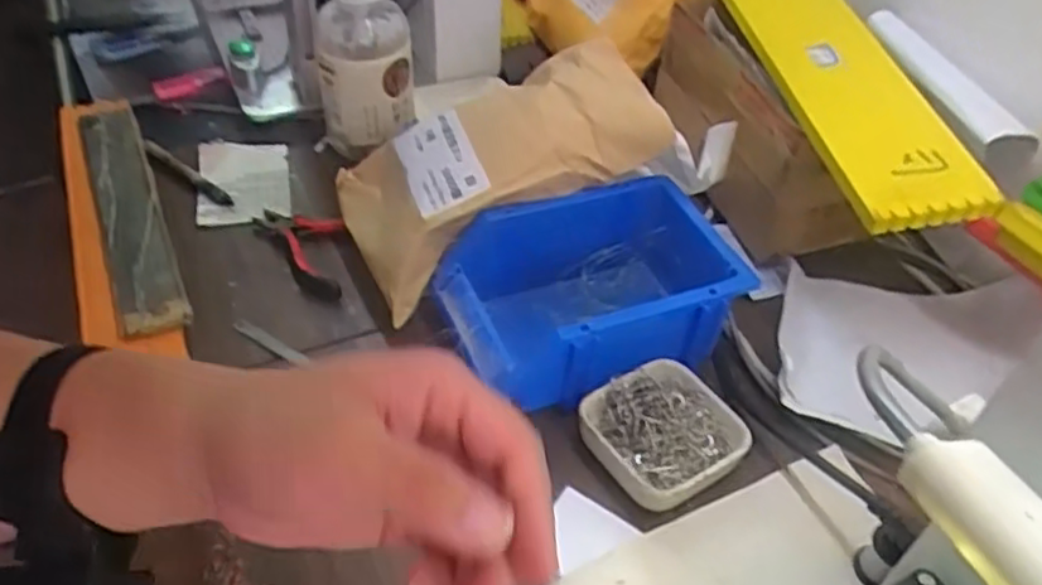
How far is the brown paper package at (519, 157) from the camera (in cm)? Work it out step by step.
Endpoints: (361, 255), (634, 72)
True size: about 22.8 cm
Size in the image = sqrt((634 - 361)^2 + (255 - 72)^2) = 329 px
Focal length: about 820 px
Depth = focal length * true size / size in the image = 820 * 22.8 / 329 = 56.8 cm
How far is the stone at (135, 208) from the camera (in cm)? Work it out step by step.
Endpoints: (112, 109), (157, 332)
True size: about 17.3 cm
Size in the image = sqrt((157 - 112)^2 + (332 - 109)^2) = 227 px
Depth = focal length * true size / size in the image = 820 * 17.3 / 227 = 62.5 cm
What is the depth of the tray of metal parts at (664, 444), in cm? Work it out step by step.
Endpoints: (612, 378), (707, 488)
True size: about 8.8 cm
Size in the image = sqrt((707 - 612)^2 + (488 - 378)^2) = 145 px
Depth = focal length * true size / size in the image = 820 * 8.8 / 145 = 49.8 cm
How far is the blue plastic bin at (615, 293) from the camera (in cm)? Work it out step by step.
Endpoints: (458, 340), (737, 252)
True size: about 19.6 cm
Size in the image = sqrt((737 - 458)^2 + (340 - 252)^2) = 293 px
Depth = focal length * true size / size in the image = 820 * 19.6 / 293 = 54.9 cm
